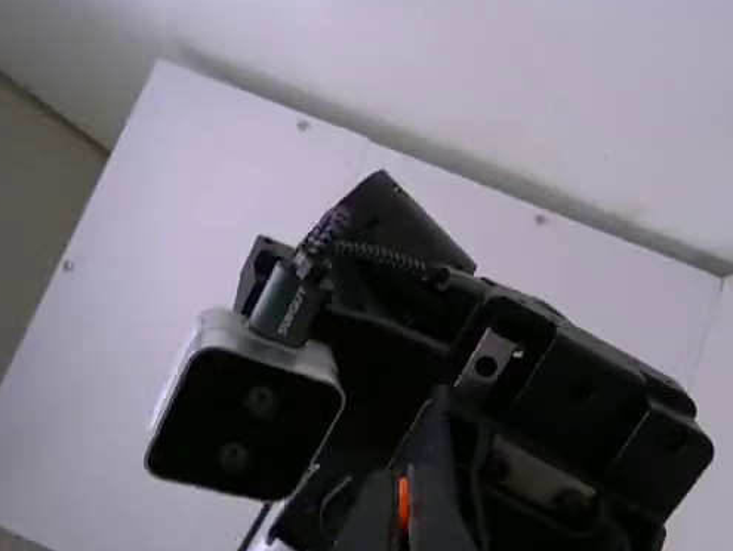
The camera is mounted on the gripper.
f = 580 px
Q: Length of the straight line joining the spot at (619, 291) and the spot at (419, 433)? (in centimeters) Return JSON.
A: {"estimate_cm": 82.5}
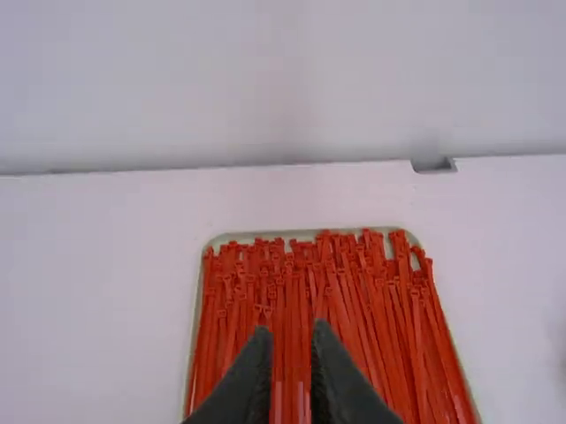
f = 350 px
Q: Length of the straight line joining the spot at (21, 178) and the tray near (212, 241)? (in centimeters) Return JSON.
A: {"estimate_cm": 31.4}
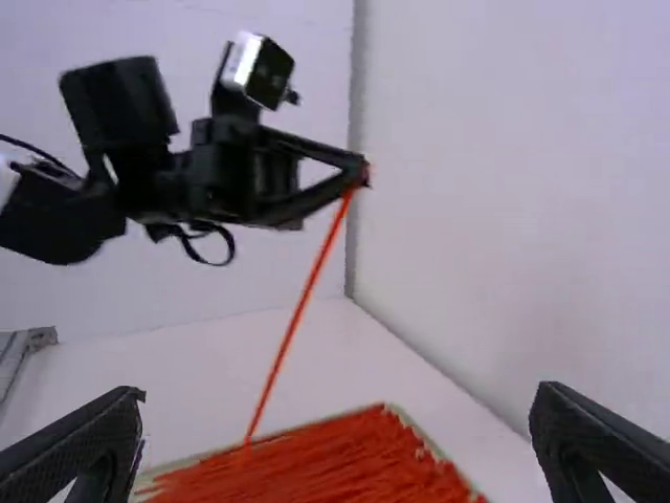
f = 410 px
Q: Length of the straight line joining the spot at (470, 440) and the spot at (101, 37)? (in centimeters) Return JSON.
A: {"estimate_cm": 84.1}
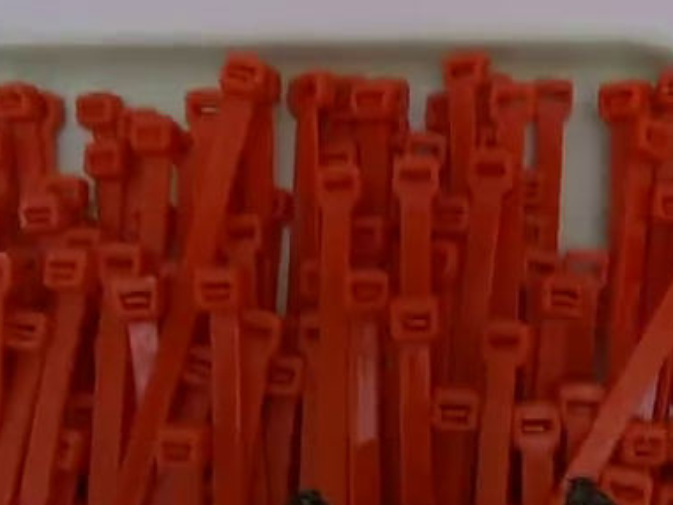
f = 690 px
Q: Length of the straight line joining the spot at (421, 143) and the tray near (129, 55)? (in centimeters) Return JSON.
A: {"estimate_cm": 7.2}
